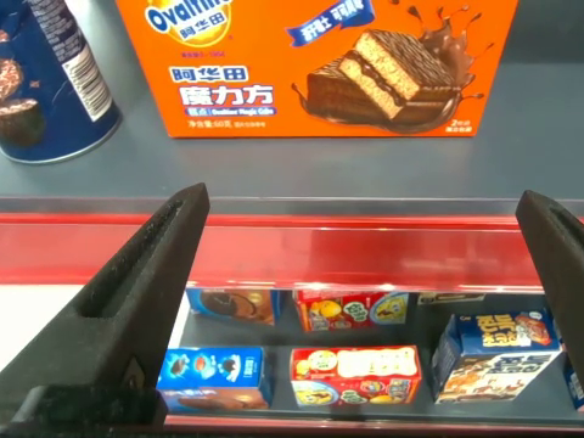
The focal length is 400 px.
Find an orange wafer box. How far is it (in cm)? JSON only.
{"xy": [288, 67], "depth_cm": 20.2}
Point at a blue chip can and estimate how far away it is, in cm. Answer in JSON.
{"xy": [23, 77], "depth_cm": 18.9}
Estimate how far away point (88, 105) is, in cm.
21.2
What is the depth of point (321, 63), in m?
0.20
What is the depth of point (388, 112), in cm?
21.7
